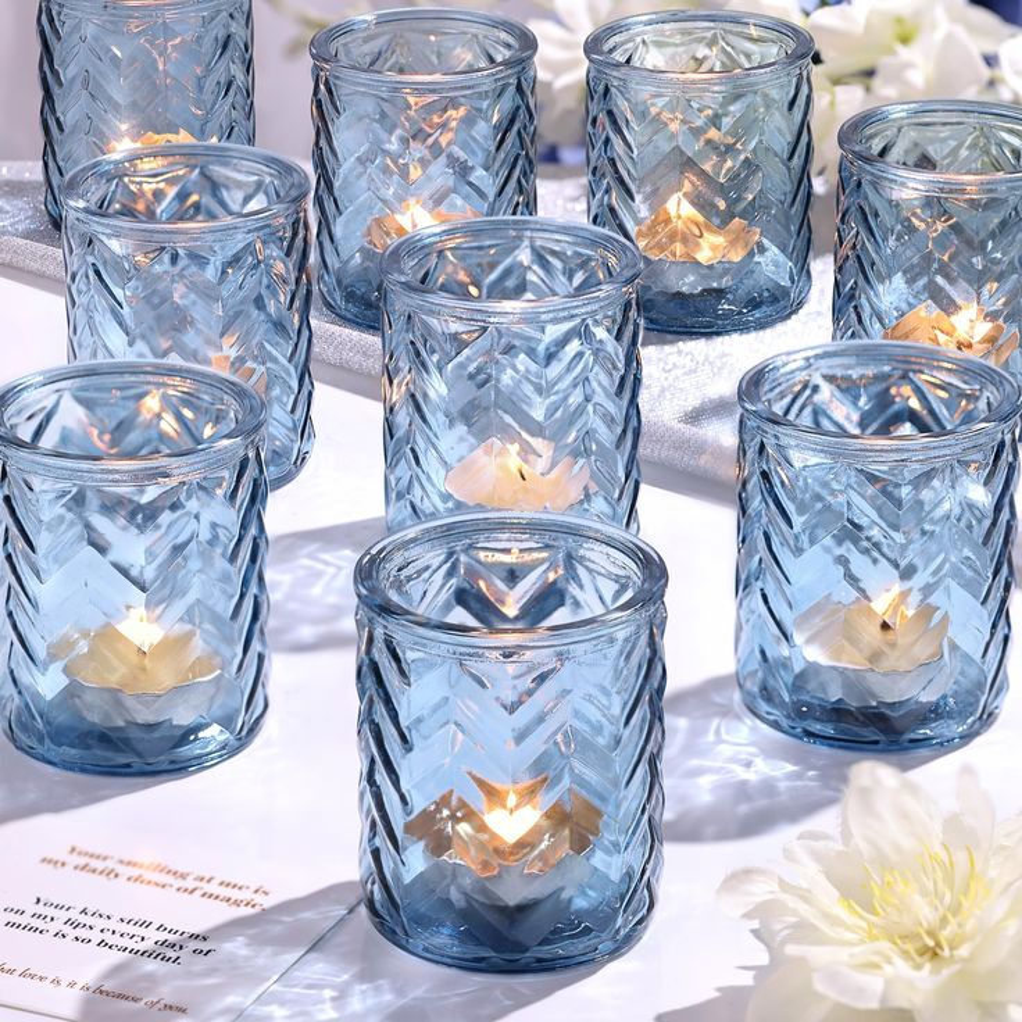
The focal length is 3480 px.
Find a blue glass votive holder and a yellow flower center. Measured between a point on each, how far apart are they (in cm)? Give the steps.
Blue glass votive holder: pixel (510, 739), depth ≈ 74.4 cm
Yellow flower center: pixel (922, 906), depth ≈ 70.6 cm
Difference in the image plane ≈ 8.9 cm
Depth difference = 74.4 - 70.6 = 3.8 cm
Distance = √(difference in the image plane² + depth difference²) = √(8.9² + 3.8²) = 9.7 cm
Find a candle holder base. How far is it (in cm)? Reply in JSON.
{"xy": [510, 925], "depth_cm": 75.2}
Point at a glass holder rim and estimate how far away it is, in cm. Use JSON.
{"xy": [508, 528], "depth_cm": 79.0}
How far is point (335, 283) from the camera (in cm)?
109.7
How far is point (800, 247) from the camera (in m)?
1.092
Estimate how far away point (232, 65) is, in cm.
114.1
